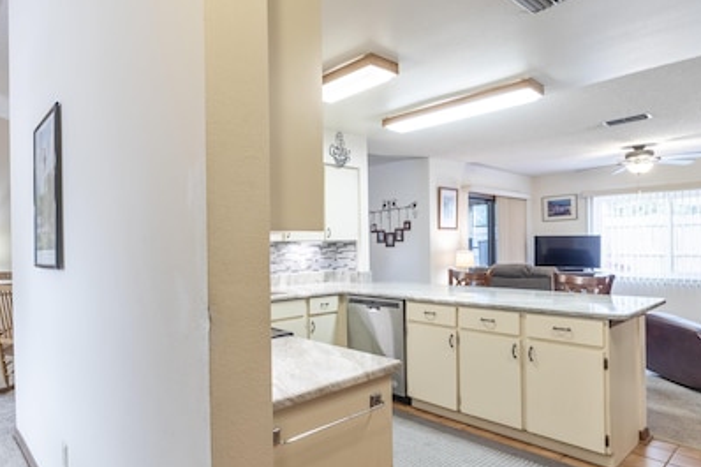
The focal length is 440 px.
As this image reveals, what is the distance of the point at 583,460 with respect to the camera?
2.78 meters

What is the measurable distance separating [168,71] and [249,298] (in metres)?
0.57

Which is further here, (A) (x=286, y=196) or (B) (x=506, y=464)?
(B) (x=506, y=464)

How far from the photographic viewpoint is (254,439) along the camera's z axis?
966mm

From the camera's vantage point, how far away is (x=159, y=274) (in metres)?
1.04

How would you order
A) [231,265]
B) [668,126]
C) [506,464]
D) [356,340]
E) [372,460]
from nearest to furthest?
[231,265] < [372,460] < [506,464] < [356,340] < [668,126]

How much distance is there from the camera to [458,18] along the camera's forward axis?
263 centimetres

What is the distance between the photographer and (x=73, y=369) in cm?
162

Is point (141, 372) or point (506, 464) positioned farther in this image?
point (506, 464)

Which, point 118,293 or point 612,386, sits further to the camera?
point 612,386

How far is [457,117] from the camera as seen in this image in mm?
4155

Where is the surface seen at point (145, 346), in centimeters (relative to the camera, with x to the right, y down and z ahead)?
(-56, 30, 111)

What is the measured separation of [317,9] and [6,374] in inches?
157

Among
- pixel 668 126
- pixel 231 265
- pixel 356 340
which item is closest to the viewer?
pixel 231 265

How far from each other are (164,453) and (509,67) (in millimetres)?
3291

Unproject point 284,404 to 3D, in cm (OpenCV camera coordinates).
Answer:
(-18, 44, 112)

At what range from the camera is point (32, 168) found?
2.07m

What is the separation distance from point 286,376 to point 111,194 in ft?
2.54

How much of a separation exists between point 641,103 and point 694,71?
0.75 metres

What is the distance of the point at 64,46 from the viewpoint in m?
1.66

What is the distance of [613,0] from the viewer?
8.38ft

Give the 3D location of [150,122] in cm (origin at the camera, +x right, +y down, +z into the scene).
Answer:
(-52, -29, 108)

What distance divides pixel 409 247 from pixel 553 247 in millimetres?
3168
